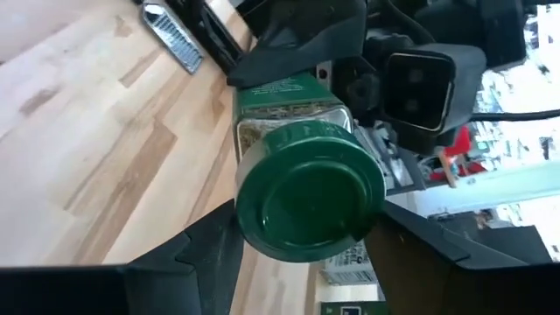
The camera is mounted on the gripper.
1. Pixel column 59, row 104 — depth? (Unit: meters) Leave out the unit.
0.294
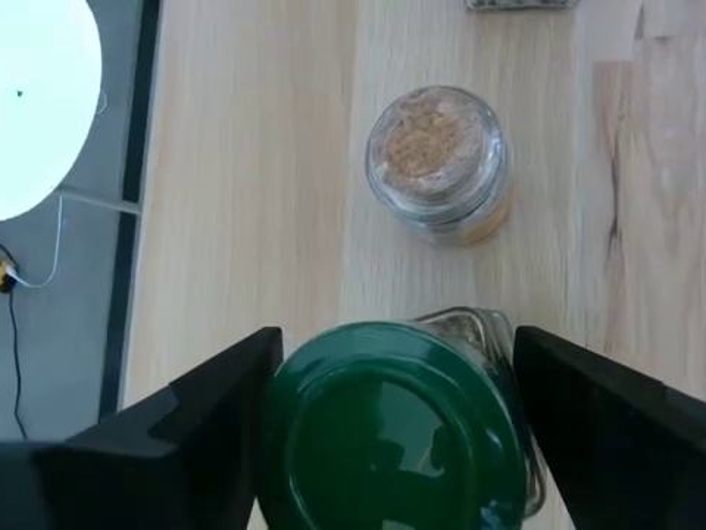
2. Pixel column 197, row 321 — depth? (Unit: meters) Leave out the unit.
0.213
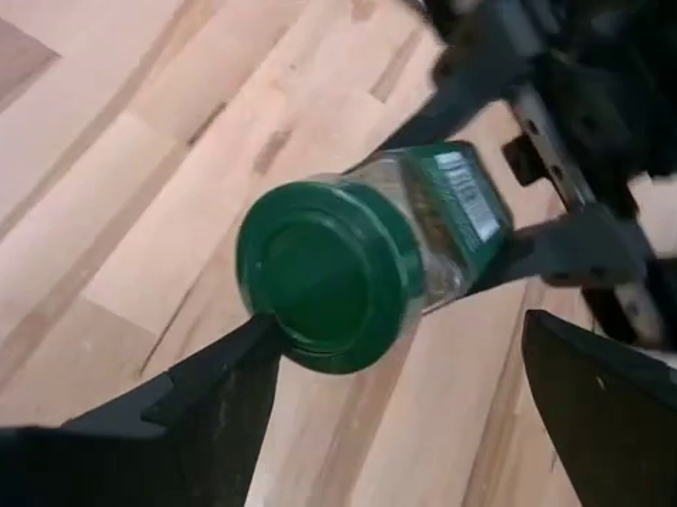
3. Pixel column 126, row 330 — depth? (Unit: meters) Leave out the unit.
0.241
